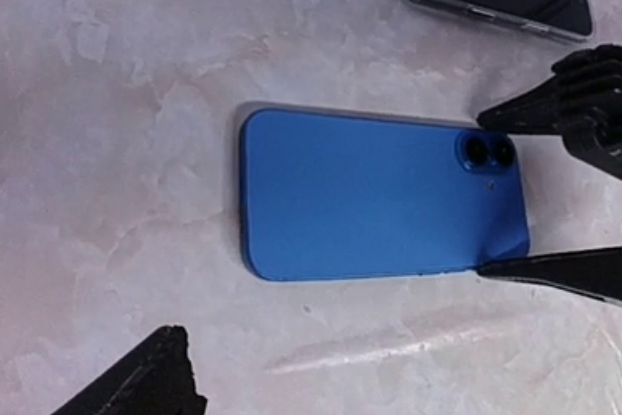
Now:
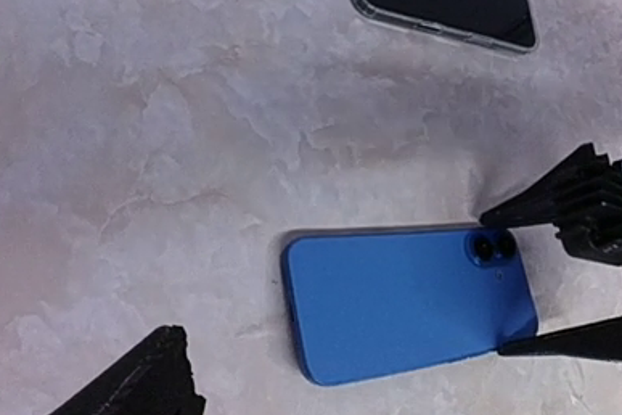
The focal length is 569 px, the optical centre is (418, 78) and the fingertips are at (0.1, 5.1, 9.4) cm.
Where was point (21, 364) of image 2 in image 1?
[22, 407]
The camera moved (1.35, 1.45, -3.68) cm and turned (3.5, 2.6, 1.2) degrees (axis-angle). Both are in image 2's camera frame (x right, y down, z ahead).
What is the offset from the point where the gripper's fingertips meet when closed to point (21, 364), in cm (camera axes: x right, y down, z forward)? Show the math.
Match in image 1: (22, 407)
Lens distortion: too large to triangulate
Depth by eye ≈ 16.5 cm
Right of the camera ≈ -15.5 cm
Down from the camera ≈ 11.2 cm
From the fingertips = (right, down, depth) − fingertips = (-15.5, 11.2, 16.5) − (0.1, 5.1, 9.4) = (-15.6, 6.1, 7.1) cm
Would closing now pinch that exact spot? no
